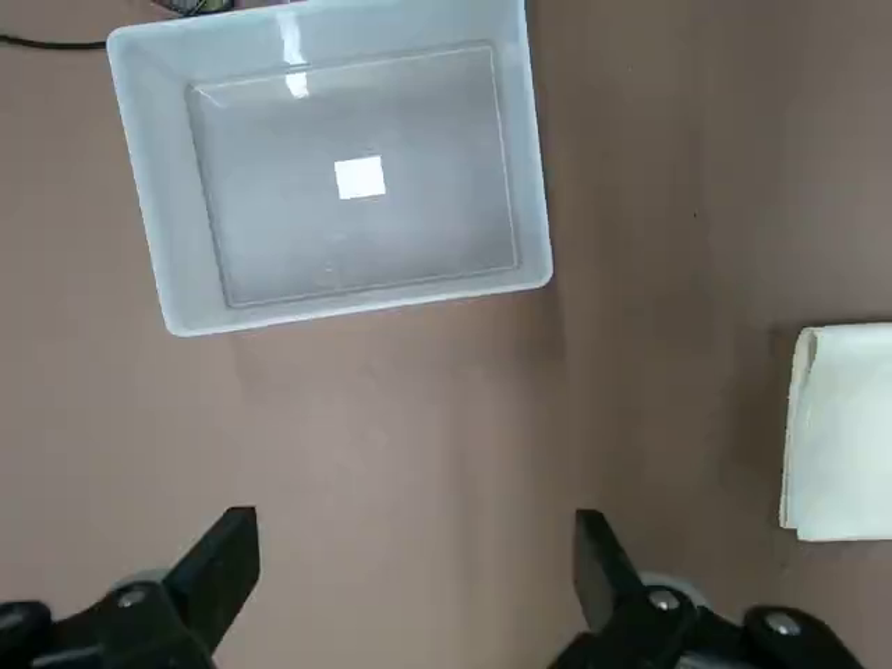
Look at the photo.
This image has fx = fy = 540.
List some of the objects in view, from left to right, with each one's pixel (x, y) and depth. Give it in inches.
1. translucent plastic bin: [307, 159], 20.6 in
2. folded white cloth: [838, 471], 21.7 in

